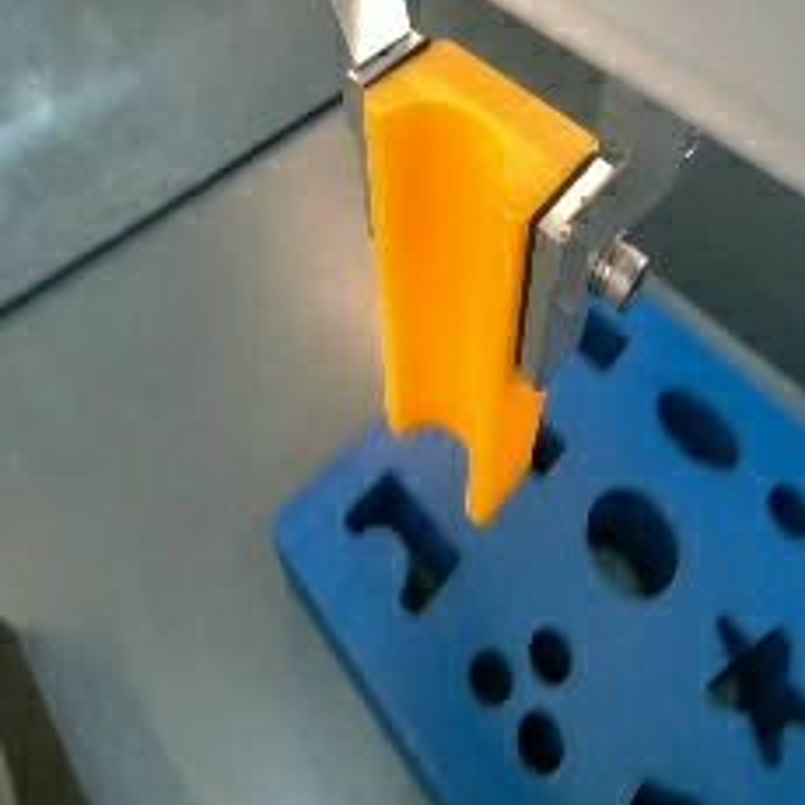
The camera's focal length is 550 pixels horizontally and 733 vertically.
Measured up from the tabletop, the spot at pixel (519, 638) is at 4.9 cm.
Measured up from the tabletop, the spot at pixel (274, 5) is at 5.5 cm.
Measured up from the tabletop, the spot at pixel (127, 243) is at 0.0 cm.
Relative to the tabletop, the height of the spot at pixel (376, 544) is 4.9 cm.
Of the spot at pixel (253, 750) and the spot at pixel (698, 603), the spot at pixel (253, 750) is lower.
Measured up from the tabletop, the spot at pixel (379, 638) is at 4.9 cm.
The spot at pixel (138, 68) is 5.7 cm above the tabletop.
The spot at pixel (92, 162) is 3.4 cm above the tabletop.
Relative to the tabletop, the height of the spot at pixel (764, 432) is 4.8 cm.
